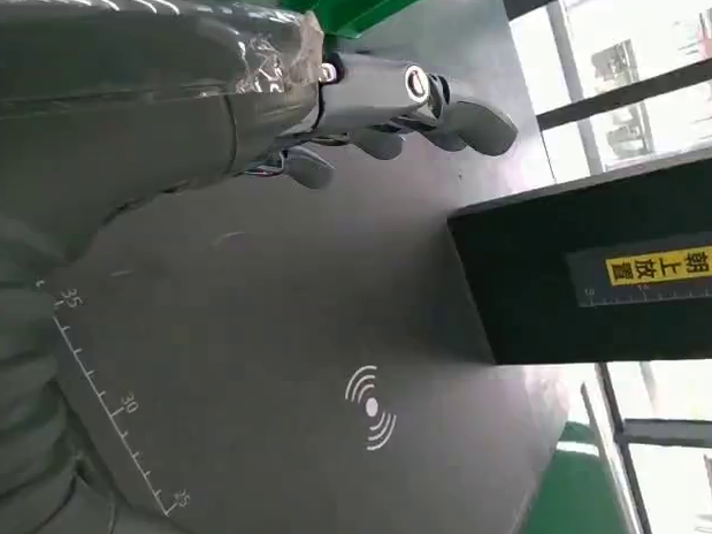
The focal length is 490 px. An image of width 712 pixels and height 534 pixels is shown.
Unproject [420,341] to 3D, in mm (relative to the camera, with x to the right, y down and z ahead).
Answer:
(48, 55, 362)

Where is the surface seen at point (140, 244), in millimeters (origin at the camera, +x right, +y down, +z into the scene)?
(-88, -9, 208)

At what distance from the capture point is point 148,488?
0.642ft

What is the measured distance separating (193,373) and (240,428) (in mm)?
36

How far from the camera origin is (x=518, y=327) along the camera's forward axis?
41.5 centimetres

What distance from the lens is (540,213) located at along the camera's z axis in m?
0.37

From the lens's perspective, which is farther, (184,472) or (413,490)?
(413,490)

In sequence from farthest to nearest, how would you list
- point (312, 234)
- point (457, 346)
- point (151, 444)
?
point (457, 346)
point (312, 234)
point (151, 444)

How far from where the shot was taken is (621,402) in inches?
101.53

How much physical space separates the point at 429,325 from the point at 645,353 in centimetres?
16.6

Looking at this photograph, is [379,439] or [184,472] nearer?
[184,472]

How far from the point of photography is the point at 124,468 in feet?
0.62

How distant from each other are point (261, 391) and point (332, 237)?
104 mm

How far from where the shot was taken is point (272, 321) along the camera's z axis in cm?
25.6

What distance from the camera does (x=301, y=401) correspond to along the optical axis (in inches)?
10.36

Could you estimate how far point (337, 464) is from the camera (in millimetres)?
277

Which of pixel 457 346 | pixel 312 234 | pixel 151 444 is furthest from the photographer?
pixel 457 346

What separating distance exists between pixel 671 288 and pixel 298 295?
0.26m

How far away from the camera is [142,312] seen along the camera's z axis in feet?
0.67

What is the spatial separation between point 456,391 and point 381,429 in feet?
0.34

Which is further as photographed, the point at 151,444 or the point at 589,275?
the point at 589,275

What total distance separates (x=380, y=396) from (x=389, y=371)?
19mm

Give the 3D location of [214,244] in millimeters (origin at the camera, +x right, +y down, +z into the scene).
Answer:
(-66, -10, 236)
